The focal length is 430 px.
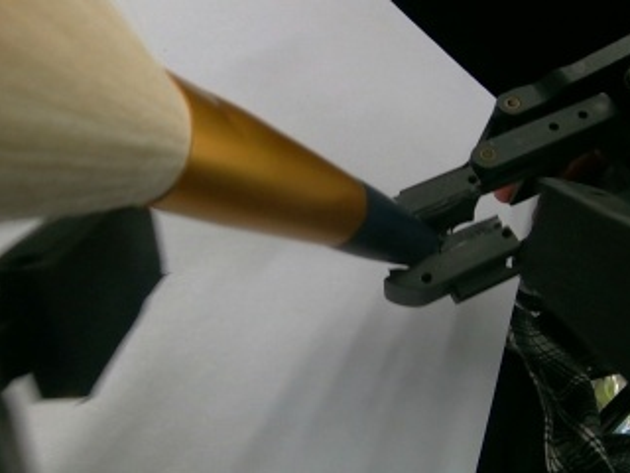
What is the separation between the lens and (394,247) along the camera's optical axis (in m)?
0.113

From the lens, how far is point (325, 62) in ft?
1.123

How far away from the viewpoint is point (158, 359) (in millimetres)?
170

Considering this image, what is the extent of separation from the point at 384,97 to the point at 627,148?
9.61 inches

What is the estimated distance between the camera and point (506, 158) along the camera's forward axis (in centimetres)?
13.5

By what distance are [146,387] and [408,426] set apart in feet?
0.413

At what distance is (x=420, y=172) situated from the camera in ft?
1.093

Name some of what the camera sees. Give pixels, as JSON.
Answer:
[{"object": "brush", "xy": [266, 184]}]

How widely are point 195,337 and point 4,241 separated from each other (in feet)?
0.267

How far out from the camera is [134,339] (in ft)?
0.554

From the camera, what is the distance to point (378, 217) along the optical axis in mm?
102

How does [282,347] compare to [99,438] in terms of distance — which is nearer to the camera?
[99,438]

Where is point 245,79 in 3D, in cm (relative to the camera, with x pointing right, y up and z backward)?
(-4.6, 10.3, -28.2)

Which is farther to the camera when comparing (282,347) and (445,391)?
(445,391)

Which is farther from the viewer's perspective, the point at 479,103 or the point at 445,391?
the point at 479,103

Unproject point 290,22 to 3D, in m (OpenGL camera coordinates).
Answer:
(-0.020, 0.173, -0.345)

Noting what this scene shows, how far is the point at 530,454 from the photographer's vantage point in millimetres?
268

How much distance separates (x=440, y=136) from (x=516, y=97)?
239 millimetres
